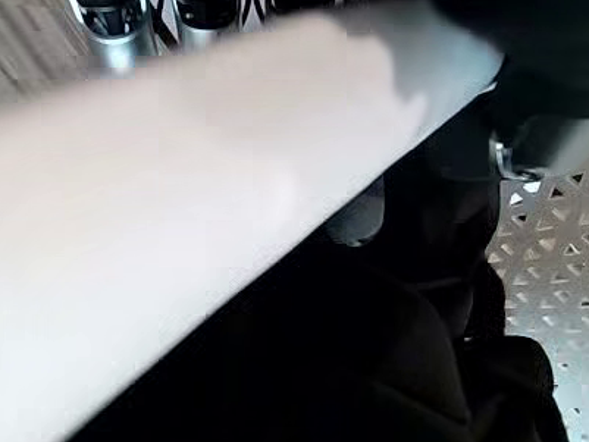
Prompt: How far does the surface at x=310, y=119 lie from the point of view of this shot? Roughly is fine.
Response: 0.07 meters.

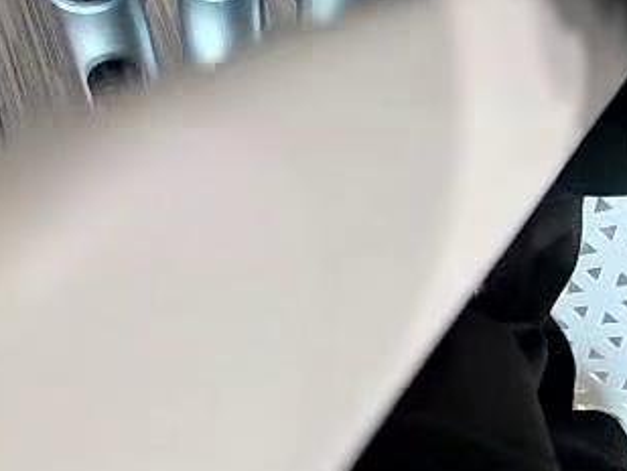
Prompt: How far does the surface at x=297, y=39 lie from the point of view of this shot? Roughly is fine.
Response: 0.07 meters.

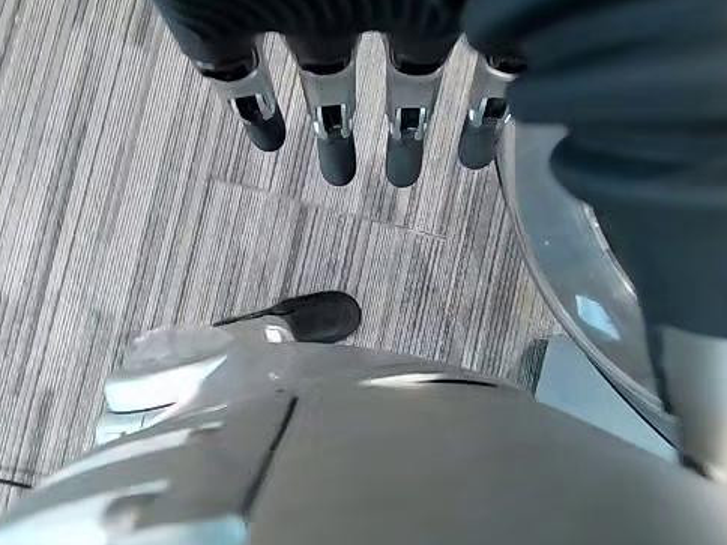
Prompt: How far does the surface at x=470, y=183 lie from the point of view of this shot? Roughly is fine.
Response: 0.61 meters.

